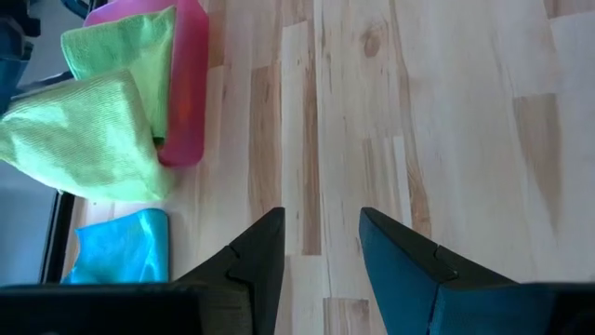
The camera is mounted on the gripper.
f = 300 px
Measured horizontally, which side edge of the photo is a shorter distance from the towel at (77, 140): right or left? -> left
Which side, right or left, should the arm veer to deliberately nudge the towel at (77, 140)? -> left
